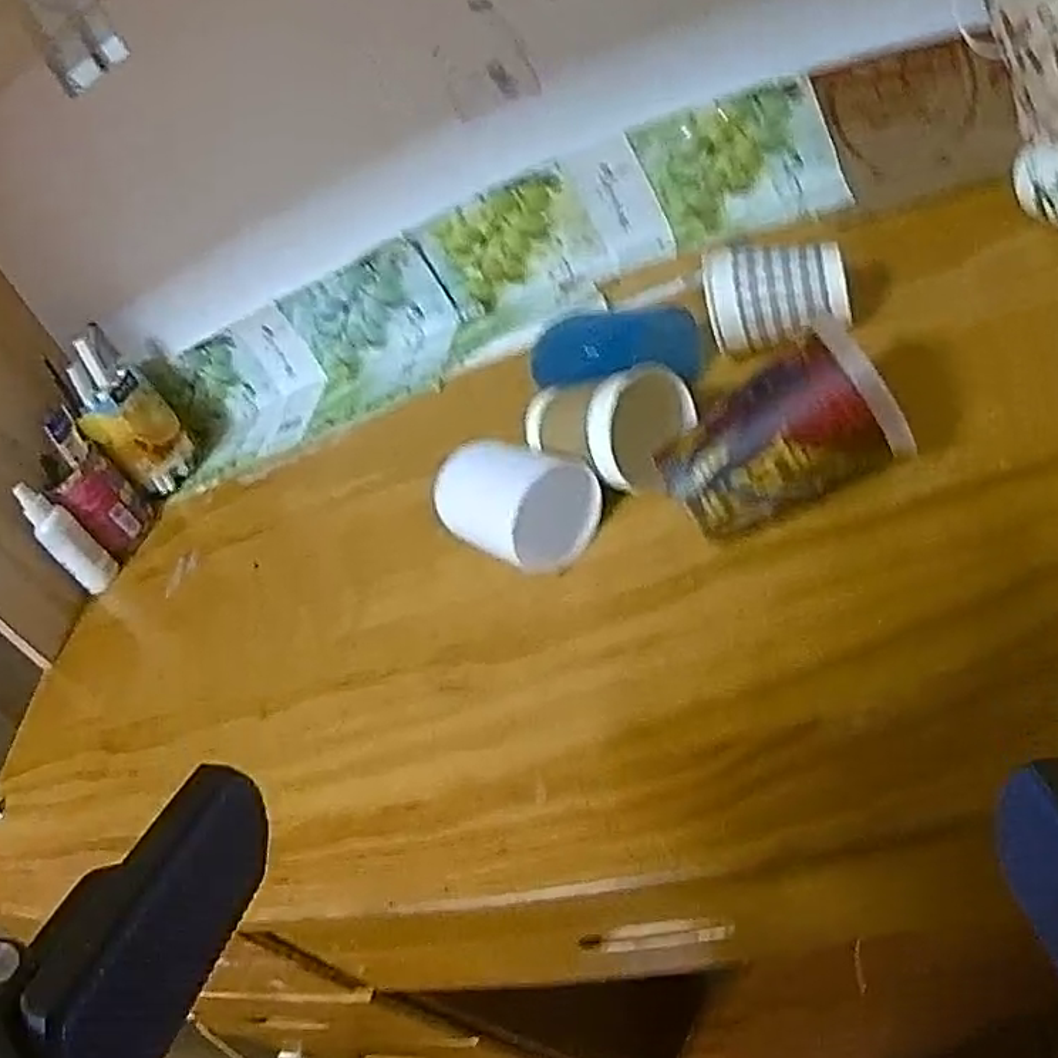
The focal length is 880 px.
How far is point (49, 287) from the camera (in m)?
0.730
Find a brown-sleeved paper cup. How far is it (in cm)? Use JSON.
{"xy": [815, 418], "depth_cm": 40.0}
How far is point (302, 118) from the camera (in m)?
0.639
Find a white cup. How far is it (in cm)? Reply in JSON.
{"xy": [531, 508], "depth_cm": 46.3}
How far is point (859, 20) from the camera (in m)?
0.584
